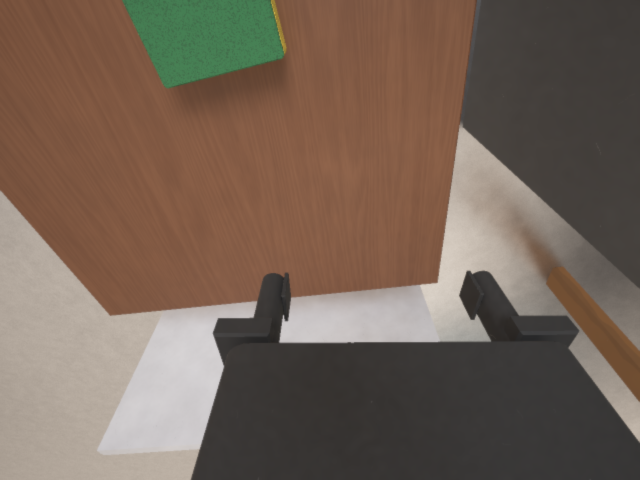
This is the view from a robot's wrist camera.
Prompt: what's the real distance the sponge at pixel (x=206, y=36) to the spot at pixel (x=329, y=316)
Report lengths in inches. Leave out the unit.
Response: 20.2

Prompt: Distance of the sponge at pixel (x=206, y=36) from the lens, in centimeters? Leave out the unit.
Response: 26.1

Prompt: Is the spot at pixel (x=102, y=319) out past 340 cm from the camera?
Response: no

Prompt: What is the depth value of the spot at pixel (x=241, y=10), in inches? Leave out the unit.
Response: 9.9

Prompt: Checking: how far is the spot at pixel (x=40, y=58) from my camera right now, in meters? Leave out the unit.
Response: 0.300

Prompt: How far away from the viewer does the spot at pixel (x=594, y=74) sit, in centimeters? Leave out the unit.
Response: 48.8

